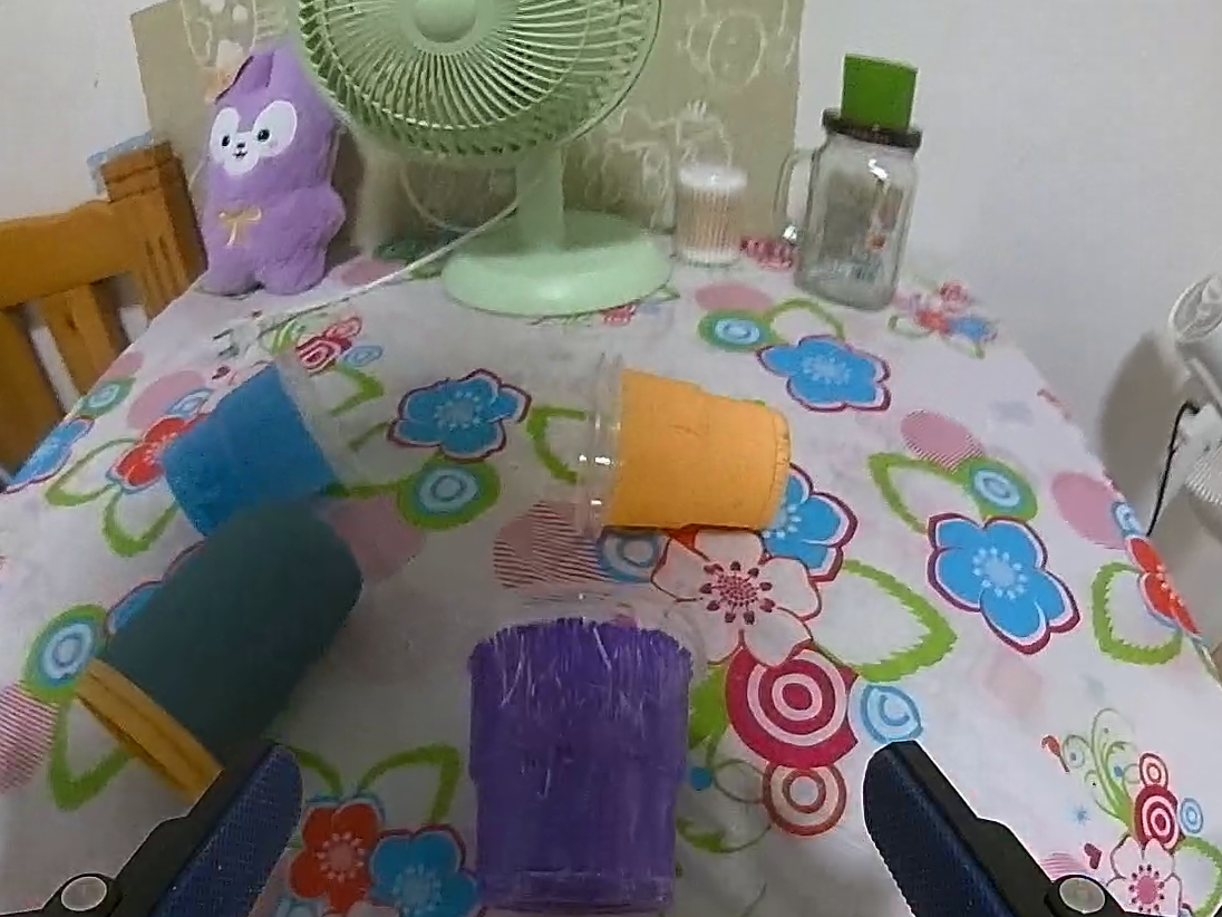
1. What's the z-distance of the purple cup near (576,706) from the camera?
About 17 centimetres
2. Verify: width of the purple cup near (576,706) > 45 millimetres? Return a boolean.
True
